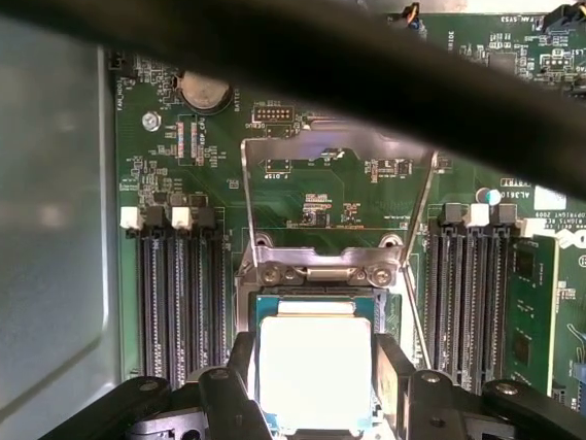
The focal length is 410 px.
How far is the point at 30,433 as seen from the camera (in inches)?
4.85

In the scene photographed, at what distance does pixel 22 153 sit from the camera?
0.387ft

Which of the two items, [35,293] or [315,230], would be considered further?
[315,230]

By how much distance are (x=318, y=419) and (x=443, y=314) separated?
6.8 centimetres

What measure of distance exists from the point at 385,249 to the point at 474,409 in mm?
73

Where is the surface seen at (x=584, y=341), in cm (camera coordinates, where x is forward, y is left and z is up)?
(17.7, -12.6, -5.3)

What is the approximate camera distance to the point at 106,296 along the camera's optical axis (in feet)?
0.563

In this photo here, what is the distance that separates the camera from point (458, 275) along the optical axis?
0.172m

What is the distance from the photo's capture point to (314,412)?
0.508ft

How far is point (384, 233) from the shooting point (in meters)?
0.174

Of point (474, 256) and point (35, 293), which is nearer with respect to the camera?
point (35, 293)

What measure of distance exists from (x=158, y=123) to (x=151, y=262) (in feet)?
0.196

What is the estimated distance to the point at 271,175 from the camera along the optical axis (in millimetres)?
174

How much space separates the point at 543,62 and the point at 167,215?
16.7 centimetres

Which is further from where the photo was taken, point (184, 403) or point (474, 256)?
point (474, 256)

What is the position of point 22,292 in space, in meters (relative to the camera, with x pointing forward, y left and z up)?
(0.119, 0.081, -0.022)

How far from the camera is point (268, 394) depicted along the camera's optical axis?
15.4 cm

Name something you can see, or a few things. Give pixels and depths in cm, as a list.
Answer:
- open socket [315,273]: 17.0 cm
- cpu [315,373]: 15.3 cm
